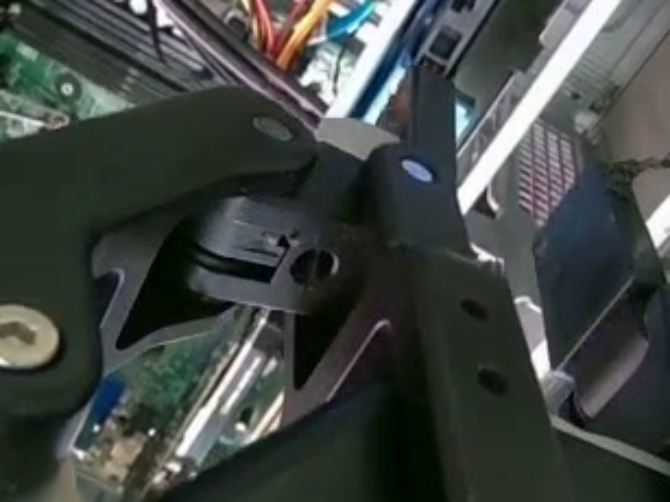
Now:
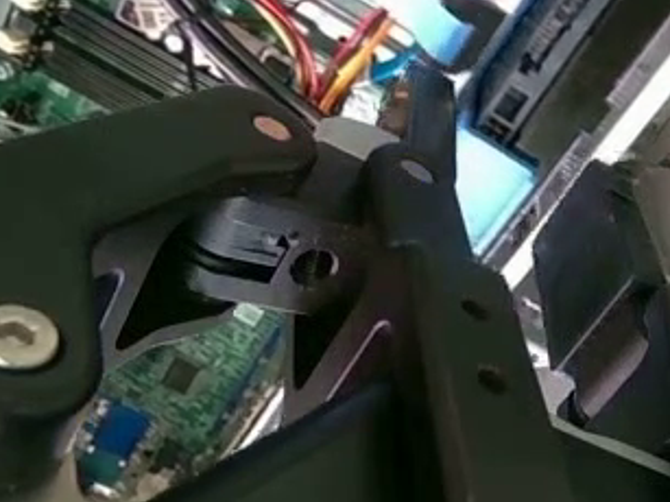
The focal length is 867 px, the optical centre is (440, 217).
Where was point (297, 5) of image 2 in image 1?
out of view
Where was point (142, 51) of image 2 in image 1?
[108, 12]
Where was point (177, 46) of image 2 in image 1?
[142, 7]
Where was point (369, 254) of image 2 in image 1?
on the gripper
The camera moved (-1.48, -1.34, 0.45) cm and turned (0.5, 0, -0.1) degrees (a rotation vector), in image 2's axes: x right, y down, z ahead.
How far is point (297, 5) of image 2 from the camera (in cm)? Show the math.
In image 1: out of view, so can't triangulate
Estimated depth ≈ 34.2 cm
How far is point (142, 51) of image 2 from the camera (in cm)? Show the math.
In image 1: (108, 12)
Lens distortion: small
With the camera's turn undone = (108, 12) rotated by (-0.5, 0, 0.1) degrees = (109, 19)
Parallax in x = 109 − 142 = -33 px
Pixels from centre = 109 − 440 = -331 px
Depth = (focal length × move right − pixels from centre × move ahead) / parallax = (867 × (-1.48) − (-331) × 0.45) / (-33) = (-1283.16 − (-148.95)) / (-33) = -1134.21 / (-33) = 34.4 cm
